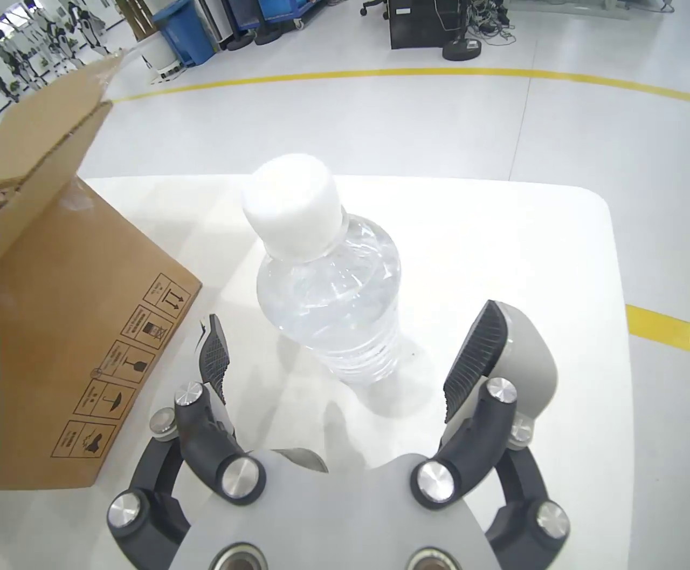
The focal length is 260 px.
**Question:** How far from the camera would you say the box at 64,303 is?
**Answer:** 0.6ft

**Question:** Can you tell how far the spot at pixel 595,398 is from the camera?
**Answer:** 0.6ft

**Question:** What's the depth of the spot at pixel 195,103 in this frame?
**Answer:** 6.9ft

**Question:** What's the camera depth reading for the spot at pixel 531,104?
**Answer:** 4.4ft

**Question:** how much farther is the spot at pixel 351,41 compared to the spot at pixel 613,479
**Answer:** 6.5ft

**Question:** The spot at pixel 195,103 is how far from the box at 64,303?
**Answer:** 8.8ft

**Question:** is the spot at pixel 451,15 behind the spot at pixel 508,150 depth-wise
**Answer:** yep

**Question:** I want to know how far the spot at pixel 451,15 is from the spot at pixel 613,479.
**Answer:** 8.1ft

